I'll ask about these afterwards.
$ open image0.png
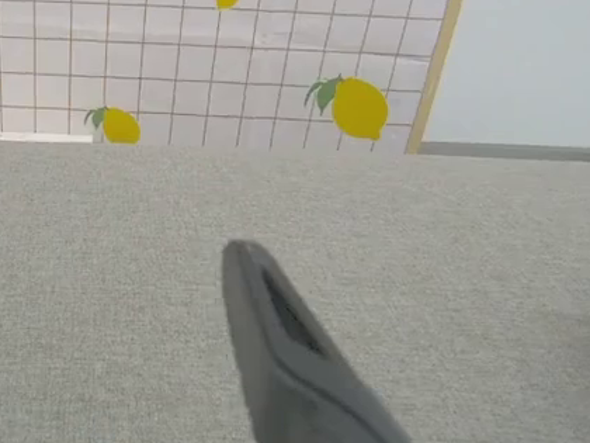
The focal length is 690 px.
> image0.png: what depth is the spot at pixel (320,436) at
Approximately 3.0 inches.
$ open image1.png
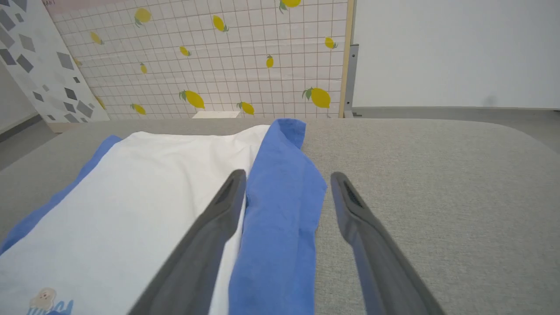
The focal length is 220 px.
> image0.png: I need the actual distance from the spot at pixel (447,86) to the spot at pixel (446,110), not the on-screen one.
Best guess: 1.7 inches.
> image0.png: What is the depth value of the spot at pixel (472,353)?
Estimated at 13.0 inches.
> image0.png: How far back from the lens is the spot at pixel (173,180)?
Depth: 16.9 inches.
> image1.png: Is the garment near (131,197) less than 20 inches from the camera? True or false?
true
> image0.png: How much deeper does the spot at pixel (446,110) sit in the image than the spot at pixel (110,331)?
The spot at pixel (446,110) is farther by 37.9 inches.
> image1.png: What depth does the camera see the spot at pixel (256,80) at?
35.8 inches or so.
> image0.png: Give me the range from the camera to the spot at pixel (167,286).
The depth is 13.0 inches.
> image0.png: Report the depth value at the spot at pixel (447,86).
I'd estimate 48.6 inches.
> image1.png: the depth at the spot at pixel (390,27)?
Estimated at 33.2 inches.
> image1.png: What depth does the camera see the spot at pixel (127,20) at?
It's roughly 33.2 inches from the lens.
